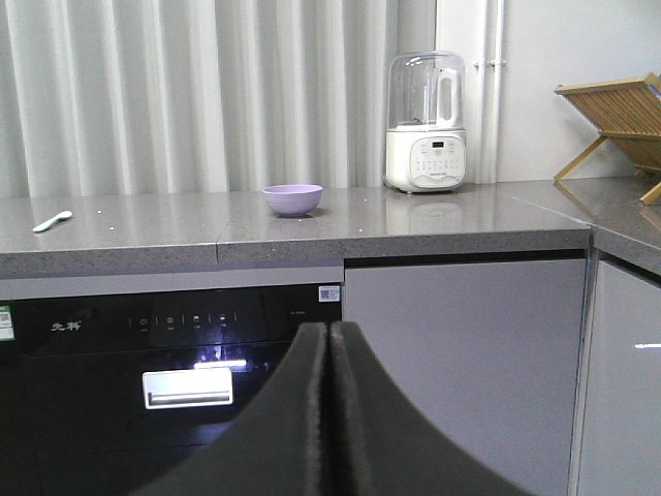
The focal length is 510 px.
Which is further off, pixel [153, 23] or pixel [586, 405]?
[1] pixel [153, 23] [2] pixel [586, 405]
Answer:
[1]
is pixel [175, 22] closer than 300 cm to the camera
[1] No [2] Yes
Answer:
[2]
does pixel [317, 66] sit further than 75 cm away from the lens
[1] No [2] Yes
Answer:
[2]
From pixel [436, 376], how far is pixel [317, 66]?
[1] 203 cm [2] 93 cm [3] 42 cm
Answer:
[2]
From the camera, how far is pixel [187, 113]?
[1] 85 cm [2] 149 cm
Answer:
[2]
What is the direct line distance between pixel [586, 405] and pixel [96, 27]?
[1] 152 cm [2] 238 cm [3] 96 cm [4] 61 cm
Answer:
[1]
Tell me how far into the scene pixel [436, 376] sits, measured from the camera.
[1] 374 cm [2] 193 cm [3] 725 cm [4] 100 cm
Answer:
[4]
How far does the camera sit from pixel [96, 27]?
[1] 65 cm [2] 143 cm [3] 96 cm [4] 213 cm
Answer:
[2]
